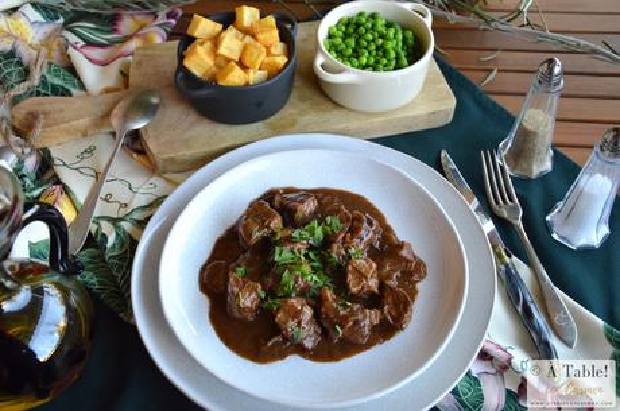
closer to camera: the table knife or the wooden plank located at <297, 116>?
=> table knife
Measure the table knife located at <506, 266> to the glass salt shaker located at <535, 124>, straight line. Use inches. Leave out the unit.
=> 4.9
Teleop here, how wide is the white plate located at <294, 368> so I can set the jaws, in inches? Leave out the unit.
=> 8.6
